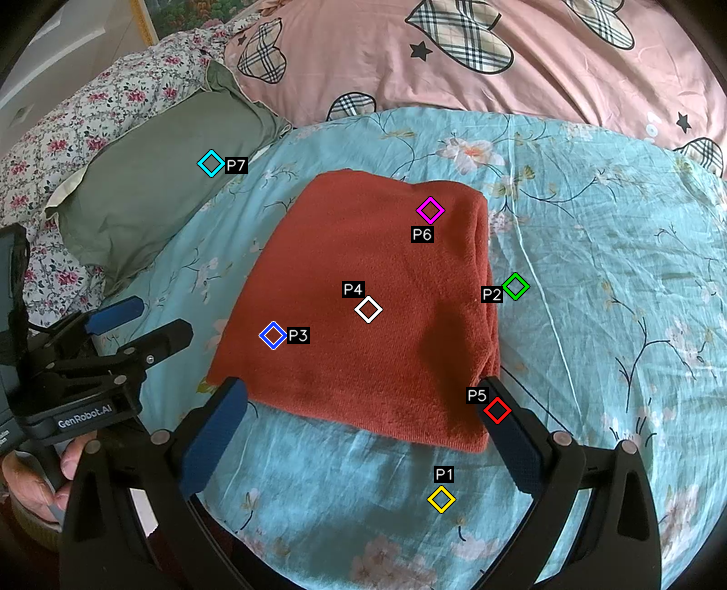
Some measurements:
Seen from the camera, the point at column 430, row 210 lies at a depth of 0.27m.
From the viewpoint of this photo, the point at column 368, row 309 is 0.21m away.
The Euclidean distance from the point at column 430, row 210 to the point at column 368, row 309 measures 0.13m.
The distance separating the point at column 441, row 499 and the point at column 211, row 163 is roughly 0.68m.
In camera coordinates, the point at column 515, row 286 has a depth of 0.22m.
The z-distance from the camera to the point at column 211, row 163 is 0.50m.
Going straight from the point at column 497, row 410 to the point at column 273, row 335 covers 0.17m.
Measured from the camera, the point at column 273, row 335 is 0.22m away.
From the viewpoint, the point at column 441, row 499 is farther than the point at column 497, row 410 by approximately 0.05m.
